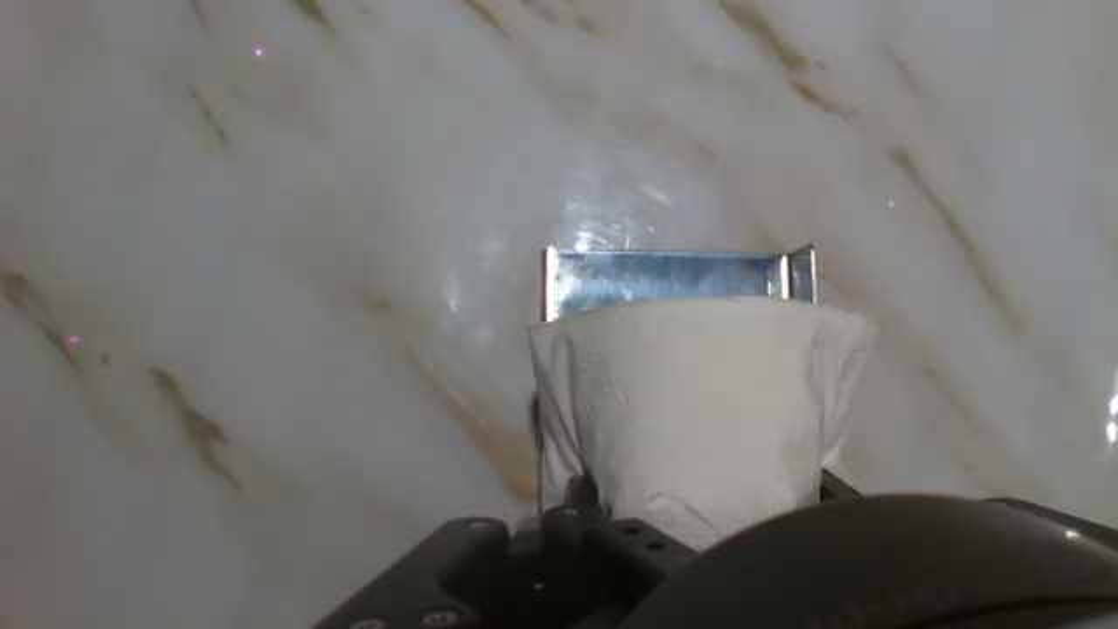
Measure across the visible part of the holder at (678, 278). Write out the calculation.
Actual size ≈ 10.6 cm
Opposite edges: (542, 283), (816, 282)
Size in pixels = √((816 − 542)² + (283 − 282)²) = 274 px
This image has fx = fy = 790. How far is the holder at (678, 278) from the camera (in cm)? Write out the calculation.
Distance from the camera = focal length × actual size / size in pixels = 790 × 10.6 / 274 = 30.6 cm
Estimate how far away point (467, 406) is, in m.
0.299
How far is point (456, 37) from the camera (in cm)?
31.8
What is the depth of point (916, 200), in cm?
31.1
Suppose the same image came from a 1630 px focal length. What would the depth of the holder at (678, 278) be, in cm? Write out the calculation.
Distance from the camera = focal length × actual size / size in pixels = 1630 × 10.6 / 274 = 63.1 cm
